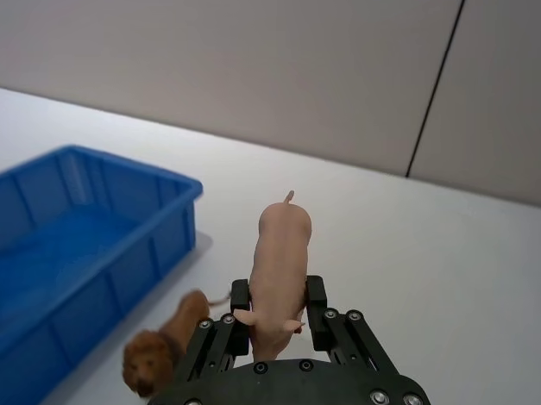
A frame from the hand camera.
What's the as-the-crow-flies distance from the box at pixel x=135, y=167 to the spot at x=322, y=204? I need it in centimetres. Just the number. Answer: 22.6
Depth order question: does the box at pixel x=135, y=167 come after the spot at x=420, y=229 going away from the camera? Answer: no
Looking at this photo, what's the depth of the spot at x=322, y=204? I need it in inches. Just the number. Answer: 17.2
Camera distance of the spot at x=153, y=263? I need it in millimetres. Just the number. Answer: 289
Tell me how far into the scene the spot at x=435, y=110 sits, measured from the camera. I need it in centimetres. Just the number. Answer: 45.2
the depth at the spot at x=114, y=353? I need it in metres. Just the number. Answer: 0.249
